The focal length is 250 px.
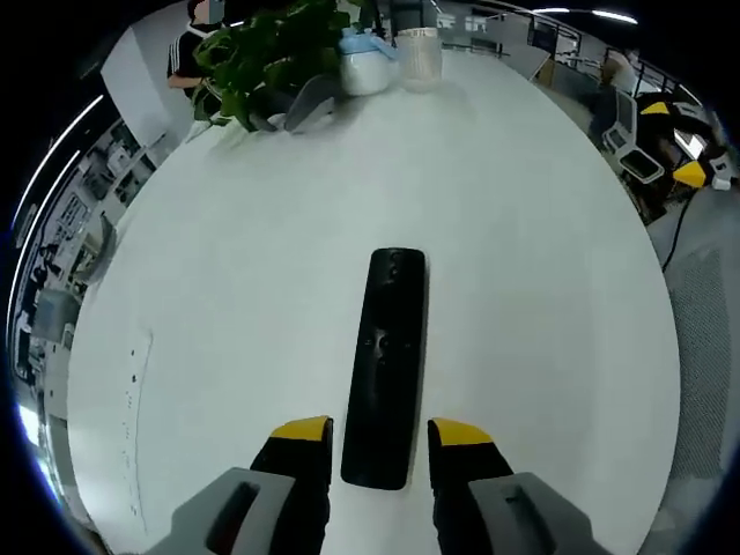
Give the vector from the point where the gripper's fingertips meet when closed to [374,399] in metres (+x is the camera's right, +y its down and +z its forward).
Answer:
(-0.002, 0.008, 0.004)

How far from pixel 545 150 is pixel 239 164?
1.458 feet

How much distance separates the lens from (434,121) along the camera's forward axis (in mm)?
272

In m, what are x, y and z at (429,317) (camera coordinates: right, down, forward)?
(0.031, 0.014, 0.159)

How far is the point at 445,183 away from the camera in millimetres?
212

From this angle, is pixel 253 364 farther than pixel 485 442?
Yes

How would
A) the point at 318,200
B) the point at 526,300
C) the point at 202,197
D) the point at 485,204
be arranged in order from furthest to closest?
1. the point at 202,197
2. the point at 318,200
3. the point at 485,204
4. the point at 526,300

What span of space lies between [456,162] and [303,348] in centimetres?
23.3

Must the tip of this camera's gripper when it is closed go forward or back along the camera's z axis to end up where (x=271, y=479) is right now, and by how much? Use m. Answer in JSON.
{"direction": "back", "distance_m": 0.074}

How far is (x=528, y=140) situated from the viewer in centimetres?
24.4

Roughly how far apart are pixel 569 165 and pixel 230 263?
42.1 centimetres

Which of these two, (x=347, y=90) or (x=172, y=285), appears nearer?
(x=172, y=285)

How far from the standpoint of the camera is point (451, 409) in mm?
133

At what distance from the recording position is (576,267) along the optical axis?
160 mm

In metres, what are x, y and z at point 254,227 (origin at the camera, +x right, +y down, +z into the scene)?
(-0.130, -0.070, 0.218)

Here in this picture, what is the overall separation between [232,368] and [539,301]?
0.238m

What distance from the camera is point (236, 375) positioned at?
15.6cm

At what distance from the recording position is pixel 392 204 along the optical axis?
0.206m

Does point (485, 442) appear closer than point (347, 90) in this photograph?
Yes

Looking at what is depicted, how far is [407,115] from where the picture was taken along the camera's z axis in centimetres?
28.8

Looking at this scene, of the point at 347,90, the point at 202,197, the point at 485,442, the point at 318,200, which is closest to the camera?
the point at 485,442

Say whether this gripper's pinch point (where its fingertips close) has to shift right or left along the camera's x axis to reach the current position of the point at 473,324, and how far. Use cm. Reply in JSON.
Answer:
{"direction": "right", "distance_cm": 6.3}

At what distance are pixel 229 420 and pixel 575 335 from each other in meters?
0.267

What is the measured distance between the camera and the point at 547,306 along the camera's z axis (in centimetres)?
15.1

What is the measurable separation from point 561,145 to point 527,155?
10.6 cm

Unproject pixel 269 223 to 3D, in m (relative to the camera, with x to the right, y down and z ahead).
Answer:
(-0.111, -0.071, 0.217)

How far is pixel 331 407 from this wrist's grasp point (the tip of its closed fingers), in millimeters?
40
